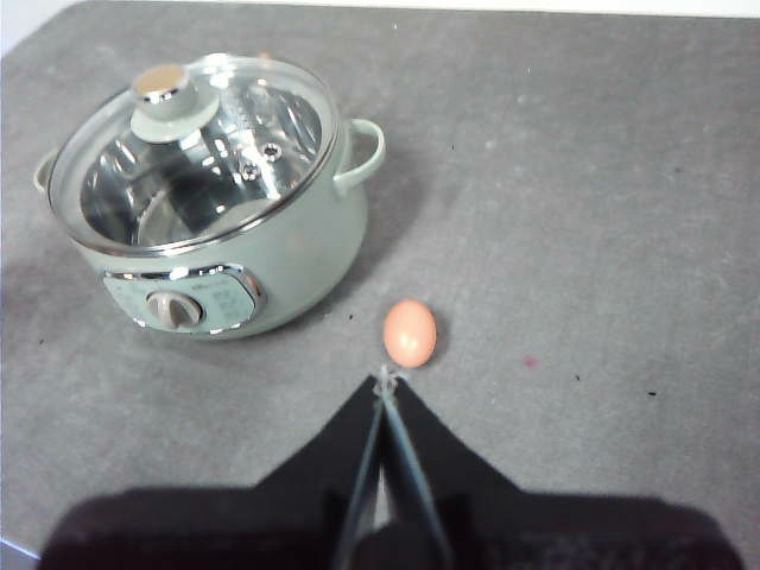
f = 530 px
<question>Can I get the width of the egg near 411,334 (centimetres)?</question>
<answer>4.3cm</answer>
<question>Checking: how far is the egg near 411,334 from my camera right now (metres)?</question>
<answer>0.414m</answer>
